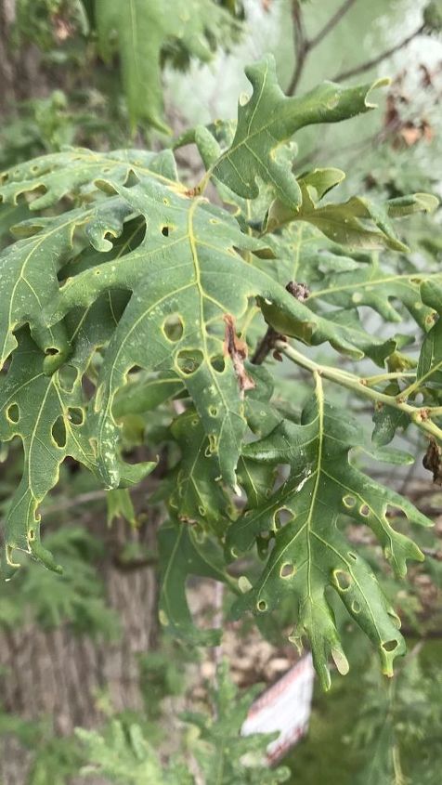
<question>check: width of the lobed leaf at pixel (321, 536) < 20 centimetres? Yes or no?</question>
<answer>Yes.</answer>
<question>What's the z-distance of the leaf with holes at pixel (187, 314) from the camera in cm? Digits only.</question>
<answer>44.9</answer>
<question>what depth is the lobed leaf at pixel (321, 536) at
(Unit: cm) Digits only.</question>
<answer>50.2</answer>
